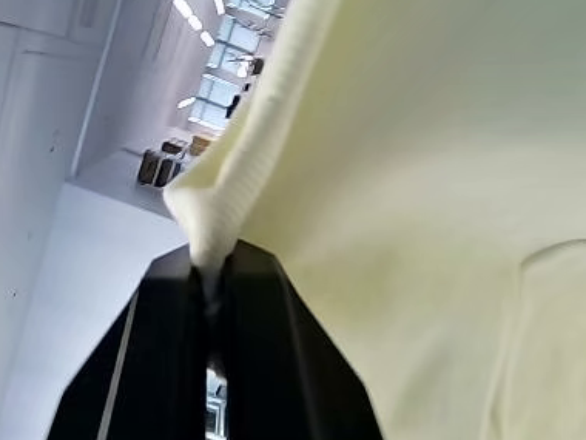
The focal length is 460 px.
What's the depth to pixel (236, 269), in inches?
2.9 inches
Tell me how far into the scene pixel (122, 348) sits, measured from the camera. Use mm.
63 millimeters
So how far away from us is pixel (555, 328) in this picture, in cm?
19.2 centimeters
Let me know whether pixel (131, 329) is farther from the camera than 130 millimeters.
no
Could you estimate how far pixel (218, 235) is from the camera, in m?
0.078 meters
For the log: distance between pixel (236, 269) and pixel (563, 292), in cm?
16.6 centimeters
